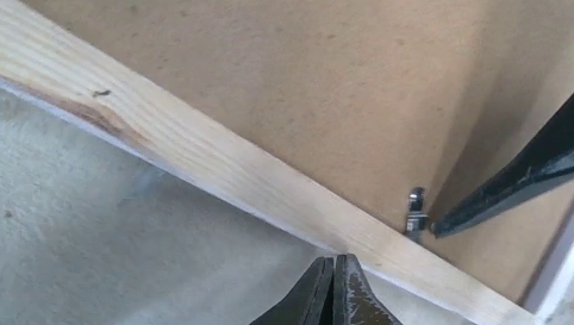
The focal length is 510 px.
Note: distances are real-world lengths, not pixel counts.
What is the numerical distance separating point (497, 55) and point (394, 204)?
6.5 cm

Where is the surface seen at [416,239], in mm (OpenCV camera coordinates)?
(46, 27, 175)

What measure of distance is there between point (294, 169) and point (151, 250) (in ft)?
0.142

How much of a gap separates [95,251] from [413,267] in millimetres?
97

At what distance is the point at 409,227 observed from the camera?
0.566 ft

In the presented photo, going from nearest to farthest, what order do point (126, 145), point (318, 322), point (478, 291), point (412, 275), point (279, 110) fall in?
point (318, 322) → point (126, 145) → point (279, 110) → point (412, 275) → point (478, 291)

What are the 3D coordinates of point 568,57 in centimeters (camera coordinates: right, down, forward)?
(11.4, -4.3, 19.4)

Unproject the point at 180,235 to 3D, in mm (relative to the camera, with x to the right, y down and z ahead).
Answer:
(-28, 20, 144)

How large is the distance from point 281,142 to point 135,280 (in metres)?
0.053

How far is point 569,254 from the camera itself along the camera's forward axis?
0.217m

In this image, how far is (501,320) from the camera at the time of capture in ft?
0.661

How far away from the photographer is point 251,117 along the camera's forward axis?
0.137m

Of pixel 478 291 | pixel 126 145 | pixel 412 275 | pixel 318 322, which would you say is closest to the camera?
pixel 318 322

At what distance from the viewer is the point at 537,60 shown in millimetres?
185

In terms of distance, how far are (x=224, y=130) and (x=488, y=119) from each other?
0.101 meters

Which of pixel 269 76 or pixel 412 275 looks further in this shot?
pixel 412 275

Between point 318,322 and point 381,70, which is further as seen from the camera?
point 381,70

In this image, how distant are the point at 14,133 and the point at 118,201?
27 millimetres

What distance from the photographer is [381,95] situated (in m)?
0.153

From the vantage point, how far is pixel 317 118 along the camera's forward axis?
146 mm

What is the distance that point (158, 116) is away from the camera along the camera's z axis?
4.75 inches

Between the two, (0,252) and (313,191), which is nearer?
(0,252)

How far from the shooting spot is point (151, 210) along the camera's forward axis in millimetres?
138
